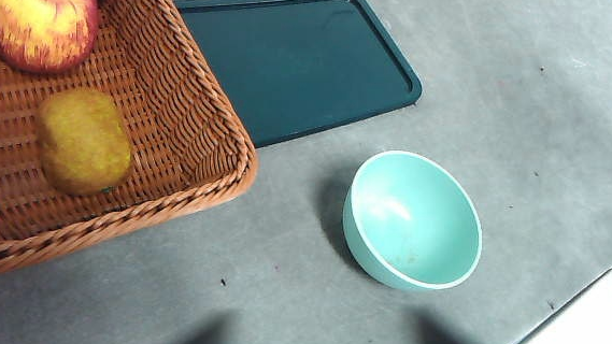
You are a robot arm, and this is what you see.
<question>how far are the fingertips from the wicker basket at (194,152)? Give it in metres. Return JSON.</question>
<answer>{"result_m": 0.271}</answer>
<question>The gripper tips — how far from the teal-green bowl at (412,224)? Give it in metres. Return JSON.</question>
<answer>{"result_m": 0.334}</answer>
